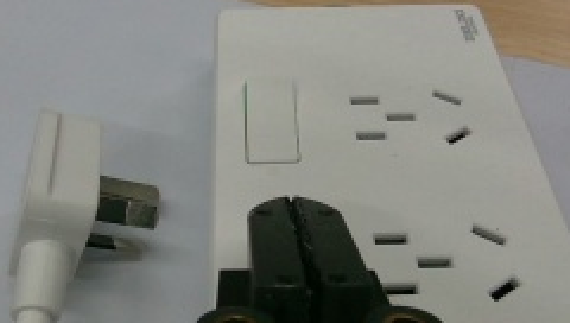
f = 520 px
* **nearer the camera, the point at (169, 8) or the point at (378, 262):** point at (378, 262)
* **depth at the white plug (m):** 0.112
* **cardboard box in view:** No.
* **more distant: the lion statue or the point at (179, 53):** Not in the image.
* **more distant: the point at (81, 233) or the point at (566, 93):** point at (566, 93)
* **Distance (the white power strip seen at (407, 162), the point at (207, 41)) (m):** 0.097
